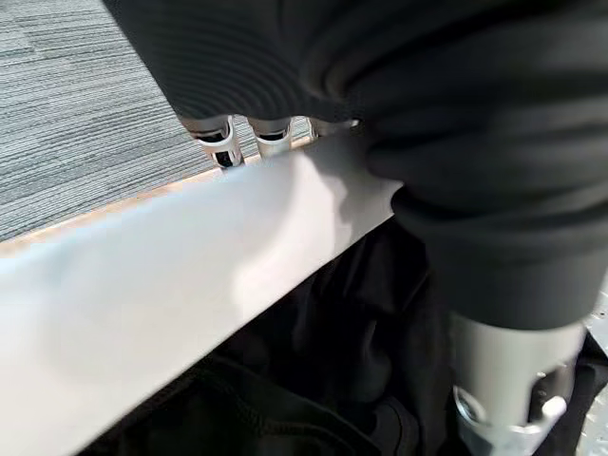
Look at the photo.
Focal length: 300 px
**Question:** For my depth test, please say which of the surface at (288, 212) and the surface at (84, 240) is the farther object. Tell me briefly.
**Answer:** Probably the surface at (288, 212).

**Question:** For my depth test, please say which of the surface at (378, 33) and the surface at (389, 213) is the farther object. Tell me briefly.
**Answer:** Probably the surface at (389, 213).

**Question:** Where along the depth axis is the surface at (515, 274), counting from the camera? Answer in a sentence.
**Answer:** I'd say 2 inches.

**Question:** The surface at (201, 304) is less than 4 inches from camera, true? Answer yes or no.
**Answer:** yes

**Question:** Next, the distance between the surface at (378, 33) and the surface at (515, 274). Tell me briefly.
**Answer:** Around 2 inches.

